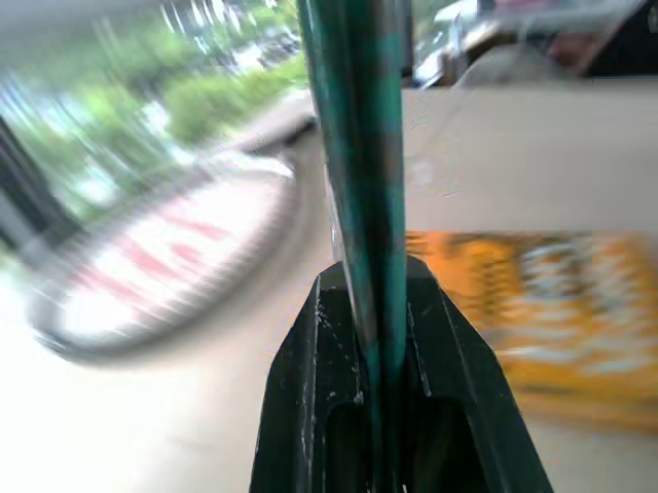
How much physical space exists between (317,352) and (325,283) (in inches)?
0.59

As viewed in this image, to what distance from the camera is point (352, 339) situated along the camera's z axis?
0.06 m

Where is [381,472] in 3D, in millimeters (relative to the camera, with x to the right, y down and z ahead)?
(9, 38, 68)

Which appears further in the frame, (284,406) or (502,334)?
(502,334)

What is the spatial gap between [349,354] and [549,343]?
234 mm

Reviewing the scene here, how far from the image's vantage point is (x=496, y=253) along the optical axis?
31.1cm

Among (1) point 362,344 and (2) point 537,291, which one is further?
(2) point 537,291

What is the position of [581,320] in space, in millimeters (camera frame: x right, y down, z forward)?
(158, 46, 252)

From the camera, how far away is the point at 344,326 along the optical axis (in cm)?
6.6

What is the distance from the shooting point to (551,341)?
24.9 centimetres

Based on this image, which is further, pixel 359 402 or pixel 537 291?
pixel 537 291

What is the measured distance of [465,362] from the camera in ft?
0.20

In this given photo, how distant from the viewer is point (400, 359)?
0.06m

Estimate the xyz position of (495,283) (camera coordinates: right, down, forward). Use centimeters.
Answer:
(12.0, 2.6, 29.3)

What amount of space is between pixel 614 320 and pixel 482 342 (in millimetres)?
237

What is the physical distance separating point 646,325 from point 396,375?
0.25 meters

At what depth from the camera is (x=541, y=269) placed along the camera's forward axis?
11.33 inches

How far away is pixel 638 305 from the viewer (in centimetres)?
24.7

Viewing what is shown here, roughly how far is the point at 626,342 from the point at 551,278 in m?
0.06

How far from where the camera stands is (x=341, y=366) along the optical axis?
60mm
